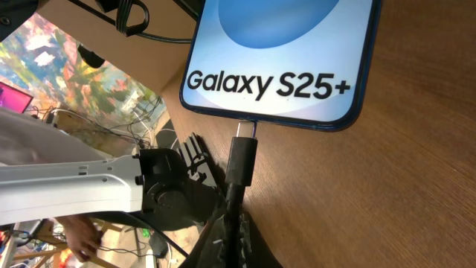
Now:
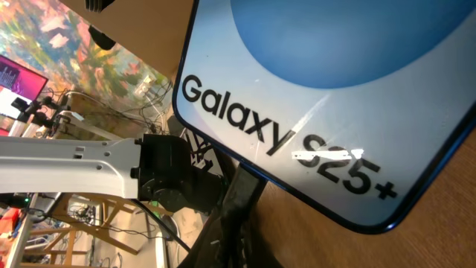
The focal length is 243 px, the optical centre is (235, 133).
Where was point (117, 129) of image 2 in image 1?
[105, 146]
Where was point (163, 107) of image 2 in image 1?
[151, 122]
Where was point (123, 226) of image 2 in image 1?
[111, 245]
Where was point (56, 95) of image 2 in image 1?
[41, 113]
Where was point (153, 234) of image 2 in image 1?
[143, 252]
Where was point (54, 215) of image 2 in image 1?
[39, 236]
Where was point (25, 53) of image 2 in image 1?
[9, 71]
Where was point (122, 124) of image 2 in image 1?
[109, 141]
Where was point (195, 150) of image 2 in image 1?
[188, 164]
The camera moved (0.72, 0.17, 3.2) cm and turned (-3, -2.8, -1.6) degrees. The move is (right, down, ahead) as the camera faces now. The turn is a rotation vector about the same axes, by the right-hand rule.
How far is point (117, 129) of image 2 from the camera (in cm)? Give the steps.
Match in image 1: (105, 146)
Lens distortion: small
Corrected for the turn = (105, 146) rotated by (3, 2.8, 1.6) degrees = (120, 130)
Disparity in x = 120 - 117 = 3 px, too small to triangulate
Depth by eye ≈ 235.4 cm
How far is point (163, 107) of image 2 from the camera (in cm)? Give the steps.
Match in image 1: (151, 122)
Lens distortion: small
Corrected for the turn = (151, 122) rotated by (3, 2.8, 1.6) degrees = (164, 107)
Disparity in x = 164 - 163 = 1 px, too small to triangulate
Depth by eye ≈ 250.7 cm
